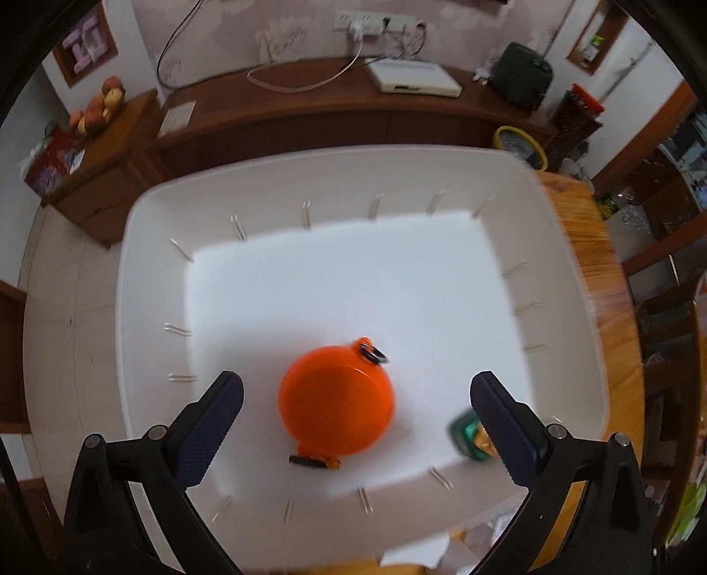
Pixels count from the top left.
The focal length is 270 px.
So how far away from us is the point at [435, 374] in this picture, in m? It's about 0.212 metres away.
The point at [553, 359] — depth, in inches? Roughly 7.7 inches from the viewpoint.
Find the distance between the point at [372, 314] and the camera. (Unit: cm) Estimated at 22.4 centimetres.
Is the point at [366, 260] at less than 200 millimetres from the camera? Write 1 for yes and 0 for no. 0
